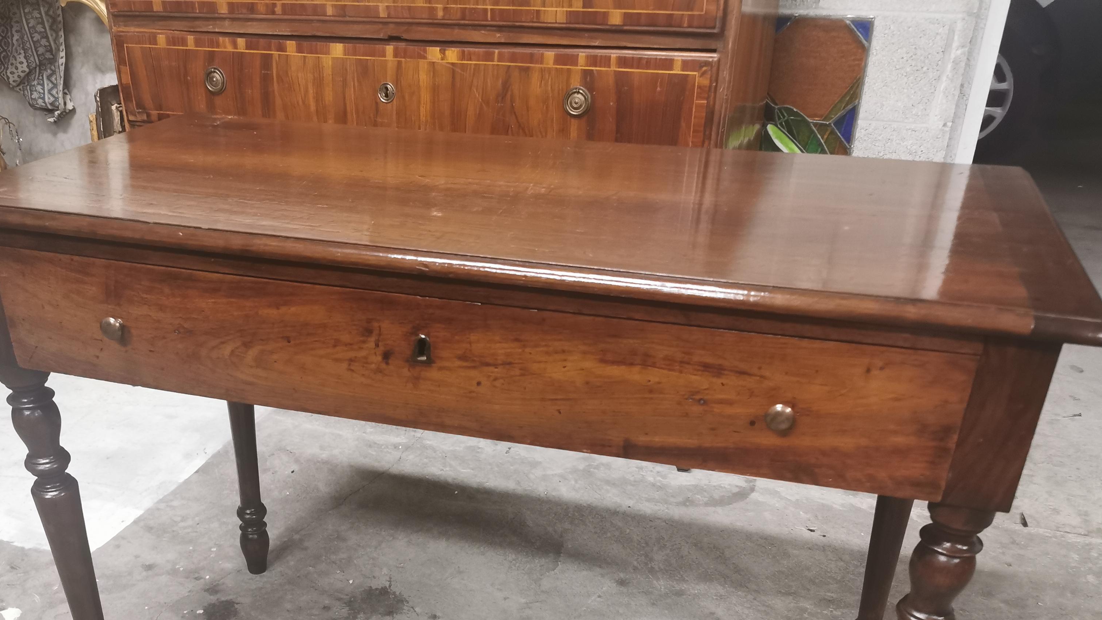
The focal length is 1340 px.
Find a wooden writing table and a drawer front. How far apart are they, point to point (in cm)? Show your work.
Wooden writing table: at (549, 328), depth ≈ 125.7 cm
Drawer front: at (501, 373), depth ≈ 129.6 cm
Difference across the image ≈ 5.9 cm
Depth difference = 129.6 − 125.7 = 3.9 cm
Straight-line distance = √(difference across the image² + depth difference²) = √(5.9² + 3.9²) = 7.1 cm
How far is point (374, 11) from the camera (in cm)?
227.6
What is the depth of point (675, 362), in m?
1.233
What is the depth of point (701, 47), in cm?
210.5
